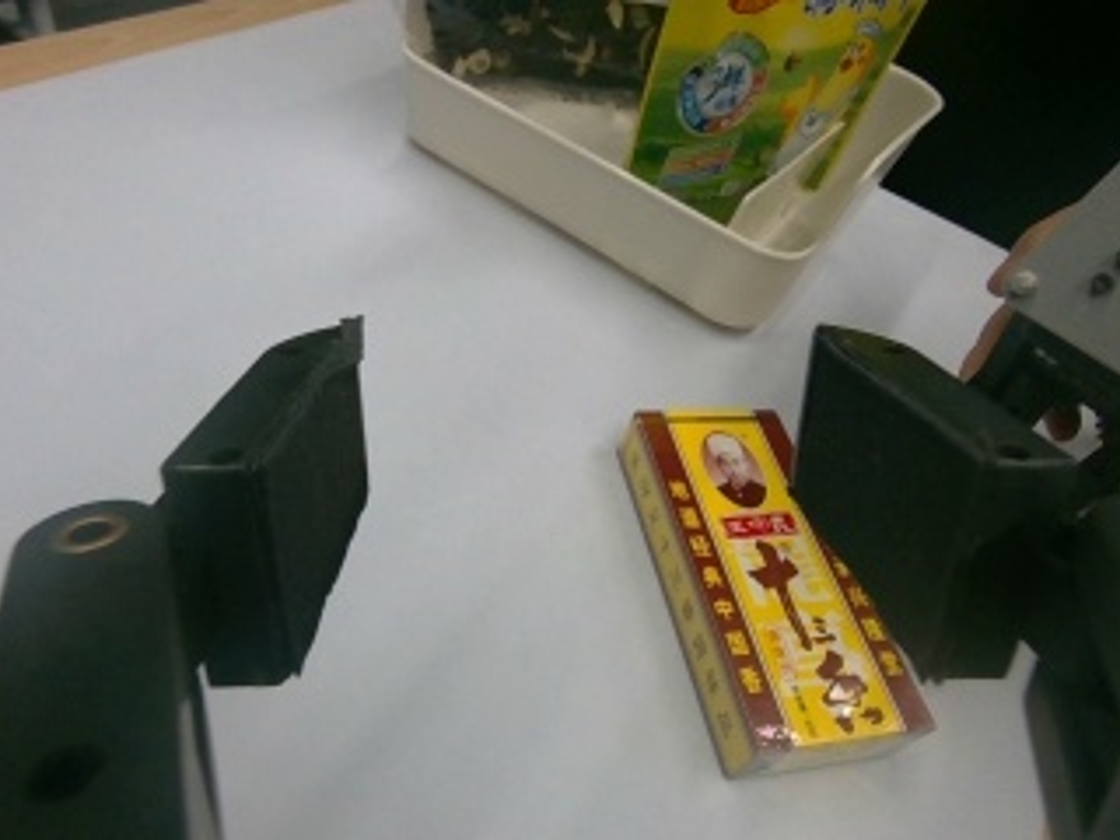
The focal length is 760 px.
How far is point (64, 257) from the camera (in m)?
0.290
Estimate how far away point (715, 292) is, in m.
0.333
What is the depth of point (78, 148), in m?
0.336
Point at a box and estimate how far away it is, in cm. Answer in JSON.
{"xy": [806, 687], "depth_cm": 21.3}
